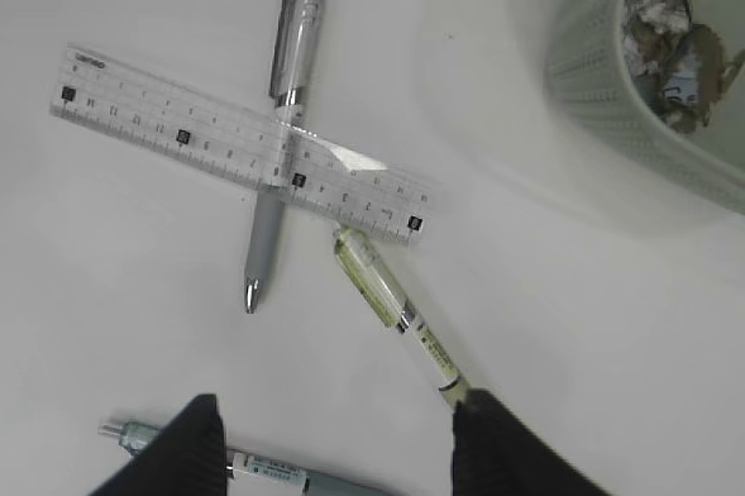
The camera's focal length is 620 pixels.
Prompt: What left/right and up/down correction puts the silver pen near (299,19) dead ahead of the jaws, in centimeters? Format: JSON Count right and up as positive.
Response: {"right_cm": -1.1, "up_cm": 6.5}

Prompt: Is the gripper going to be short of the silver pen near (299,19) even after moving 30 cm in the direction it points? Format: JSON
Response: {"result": false}

